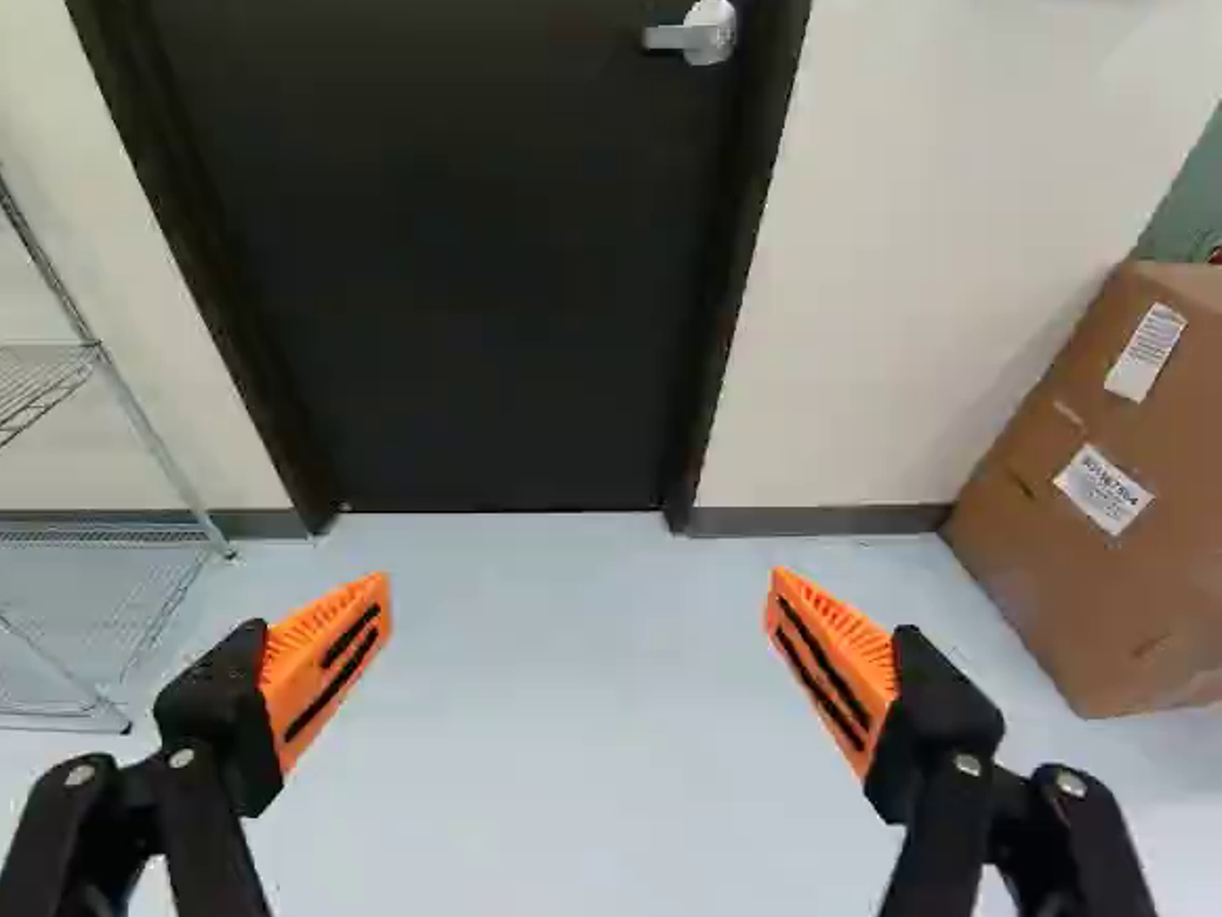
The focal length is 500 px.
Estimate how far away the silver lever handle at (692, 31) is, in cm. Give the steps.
True size ≈ 12.8 cm
Edges: (644, 31), (737, 31)
Size in pixels = 737 - 644 = 93 px
Depth = focal length * true size / size in pixels = 500 * 12.8 / 93 = 68.8 cm
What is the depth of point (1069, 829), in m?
0.089
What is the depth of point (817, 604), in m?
0.151
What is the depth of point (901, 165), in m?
0.781
